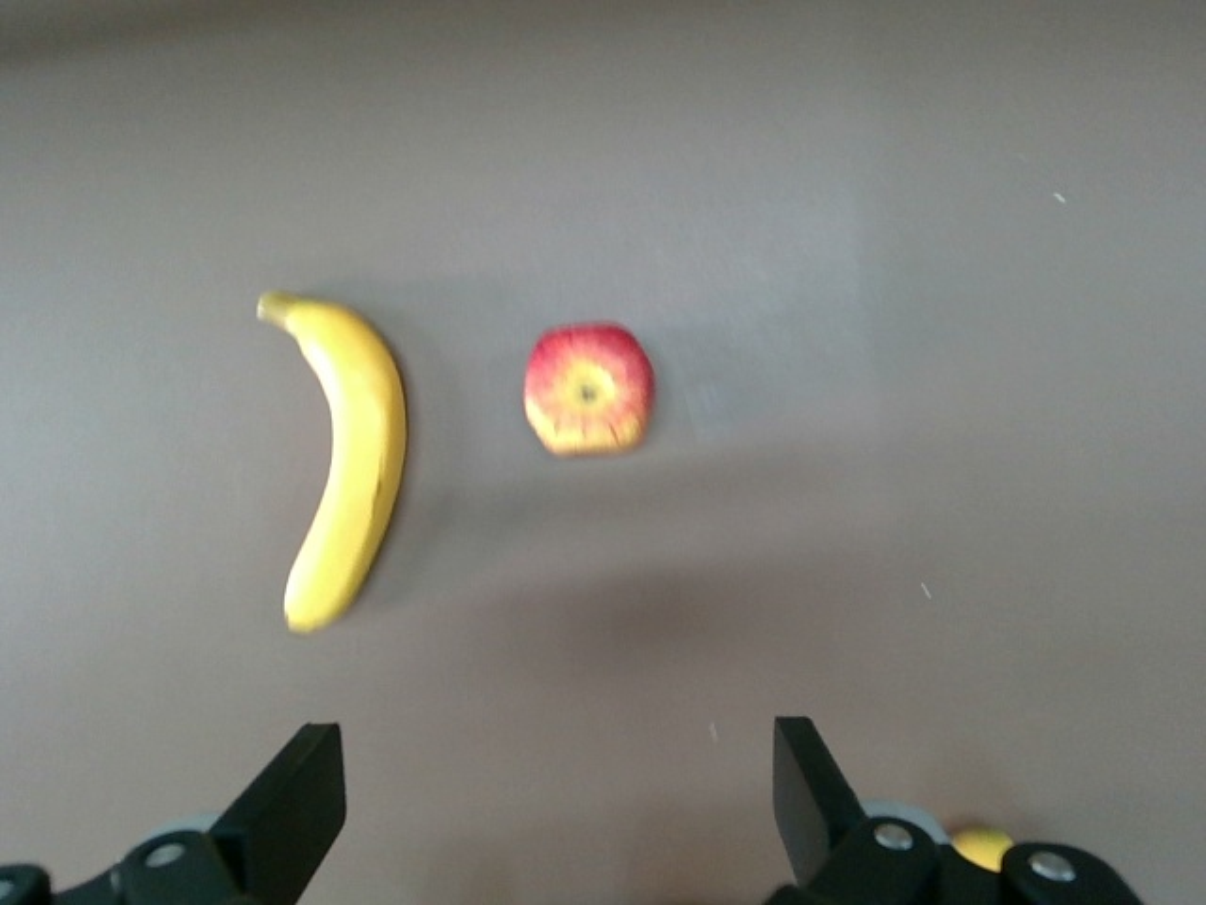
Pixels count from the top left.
Input: How far is the apple near x=588, y=385 from the banana near x=353, y=366? Answer in cm. Format: JSON
Output: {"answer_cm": 13.0}
Input: Measured side to side, is the apple near x=588, y=385 larger than 4 cm? Format: JSON
Output: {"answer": true}
